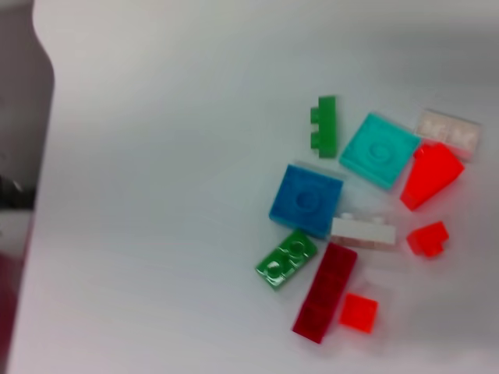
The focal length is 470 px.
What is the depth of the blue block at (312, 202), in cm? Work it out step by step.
Real size ≈ 3.2 cm
Edge pixels: (278, 190), (335, 211)
Size in pixels = √((335 − 278)² + (211 − 190)²) = 61 px
Distance from the camera = focal length × real size / size in pixels = 470 × 3.2 / 61 = 24.7 cm
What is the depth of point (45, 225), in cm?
27.2
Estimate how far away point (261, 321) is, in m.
0.239
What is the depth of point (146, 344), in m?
0.242
